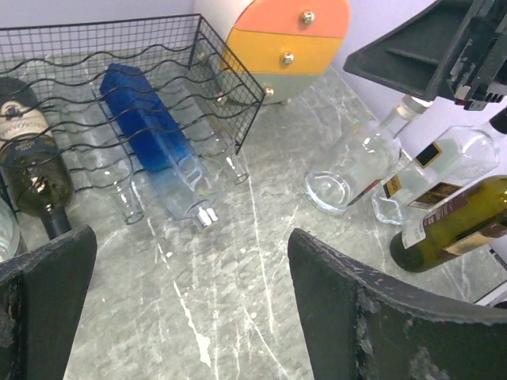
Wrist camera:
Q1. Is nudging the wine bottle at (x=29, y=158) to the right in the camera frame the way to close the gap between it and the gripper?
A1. Yes

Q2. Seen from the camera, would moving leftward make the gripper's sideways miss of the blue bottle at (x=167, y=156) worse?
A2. No

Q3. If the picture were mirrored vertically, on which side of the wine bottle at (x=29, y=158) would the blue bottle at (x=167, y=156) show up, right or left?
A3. Right

